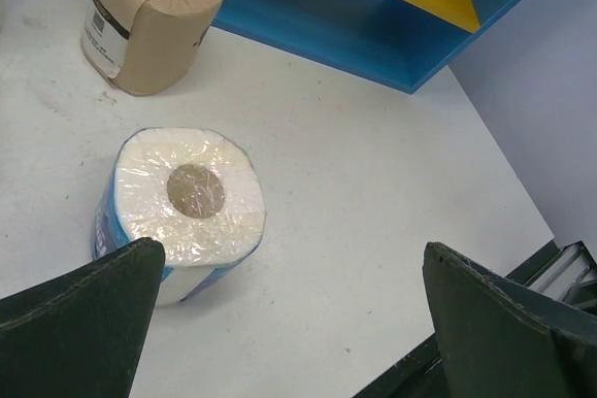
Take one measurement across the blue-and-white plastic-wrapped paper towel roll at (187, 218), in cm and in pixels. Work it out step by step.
True size ≈ 10.1 cm
Opposite edges: (114, 165), (244, 259)
Size in pixels = √((244 - 114)² + (259 - 165)²) = 160 px
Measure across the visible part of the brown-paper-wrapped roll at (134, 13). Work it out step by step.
True size ≈ 9.8 cm
Opposite edges: (89, 5), (207, 28)
Size in pixels = √((207 - 89)² + (28 - 5)²) = 120 px
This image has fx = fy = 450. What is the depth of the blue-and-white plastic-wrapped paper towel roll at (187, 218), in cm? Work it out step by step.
Distance = focal length · true size / size in pixels = 450 · 10.1 / 160 = 28.4 cm
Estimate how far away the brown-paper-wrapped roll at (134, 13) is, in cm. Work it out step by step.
Distance = focal length · true size / size in pixels = 450 · 9.8 / 120 = 36.8 cm
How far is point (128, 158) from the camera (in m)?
0.285
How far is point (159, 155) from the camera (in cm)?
29.5
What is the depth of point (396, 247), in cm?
52.8
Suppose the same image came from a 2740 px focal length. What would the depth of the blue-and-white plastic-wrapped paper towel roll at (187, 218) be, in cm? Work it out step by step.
Distance = focal length · true size / size in pixels = 2740 · 10.1 / 160 = 173.0 cm
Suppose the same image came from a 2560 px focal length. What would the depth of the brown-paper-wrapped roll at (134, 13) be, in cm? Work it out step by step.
Distance = focal length · true size / size in pixels = 2560 · 9.8 / 120 = 209.1 cm
